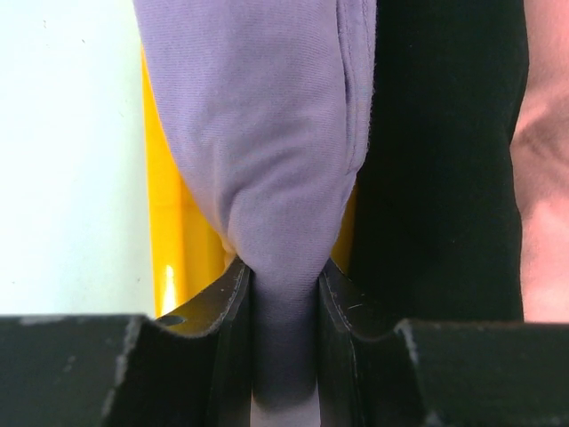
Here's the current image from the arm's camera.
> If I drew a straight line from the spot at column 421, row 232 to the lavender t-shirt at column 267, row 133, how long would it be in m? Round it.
0.07
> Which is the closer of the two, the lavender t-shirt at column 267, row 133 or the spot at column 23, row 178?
lavender t-shirt at column 267, row 133
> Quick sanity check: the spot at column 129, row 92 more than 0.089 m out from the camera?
Yep
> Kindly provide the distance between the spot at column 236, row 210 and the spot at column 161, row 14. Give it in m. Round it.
0.06
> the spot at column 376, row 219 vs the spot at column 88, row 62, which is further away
spot at column 88, row 62
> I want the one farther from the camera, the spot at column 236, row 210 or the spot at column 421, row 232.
spot at column 421, row 232
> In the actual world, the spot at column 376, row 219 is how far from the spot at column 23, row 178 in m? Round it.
0.18
